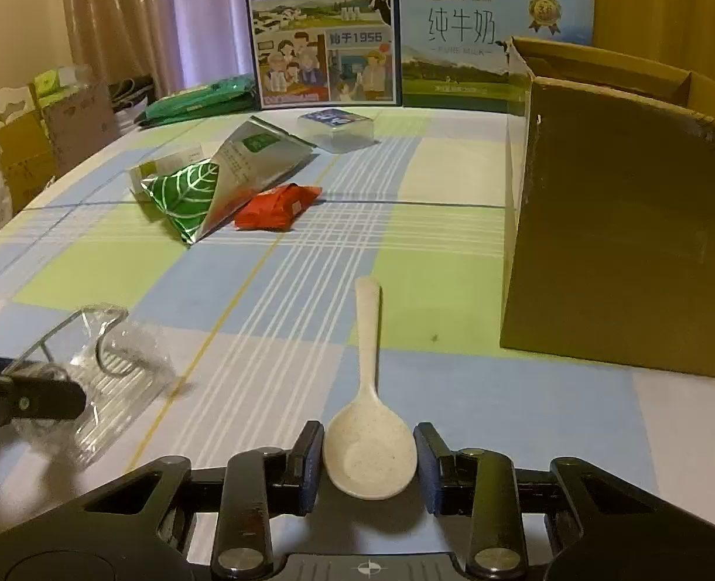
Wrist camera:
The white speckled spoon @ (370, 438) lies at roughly 13.4 cm from the camera.
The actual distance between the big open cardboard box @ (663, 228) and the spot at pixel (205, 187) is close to 31.6 cm.
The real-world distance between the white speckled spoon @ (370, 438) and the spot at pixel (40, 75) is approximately 169.0 cm.
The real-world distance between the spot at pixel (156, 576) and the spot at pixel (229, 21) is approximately 176.4 cm.
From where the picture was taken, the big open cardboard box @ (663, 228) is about 14.7 cm away.
